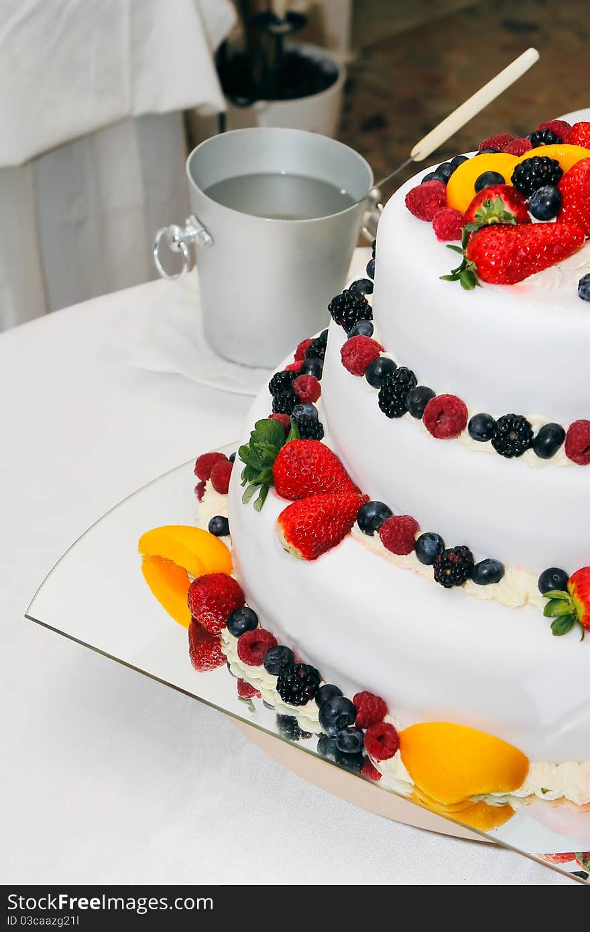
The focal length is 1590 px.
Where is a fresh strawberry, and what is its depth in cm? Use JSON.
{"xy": [519, 250], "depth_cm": 89.0}
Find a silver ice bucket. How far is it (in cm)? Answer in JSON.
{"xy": [262, 250], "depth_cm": 123.1}
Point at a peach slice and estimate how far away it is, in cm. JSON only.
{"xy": [460, 762], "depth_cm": 92.2}
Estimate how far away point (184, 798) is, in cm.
102.2
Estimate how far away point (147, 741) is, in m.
1.051
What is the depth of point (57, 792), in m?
1.021
